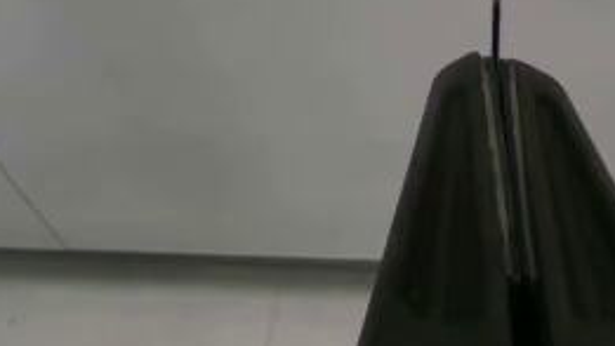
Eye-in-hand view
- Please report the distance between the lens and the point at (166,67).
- 0.503 metres
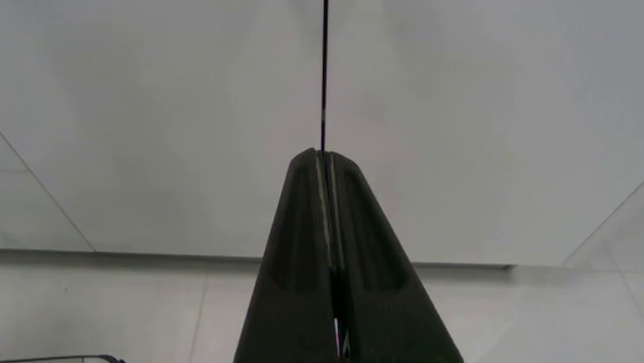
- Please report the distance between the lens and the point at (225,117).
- 0.423 metres
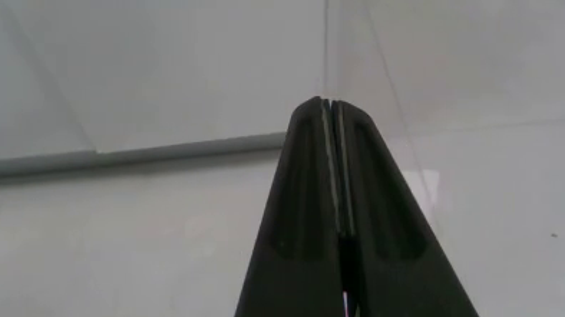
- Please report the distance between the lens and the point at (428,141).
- 0.852 metres
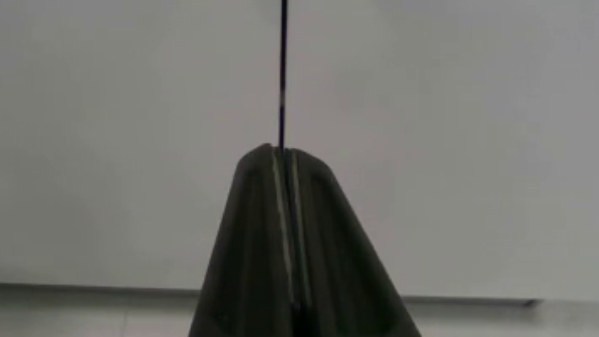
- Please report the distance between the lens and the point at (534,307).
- 0.775 metres
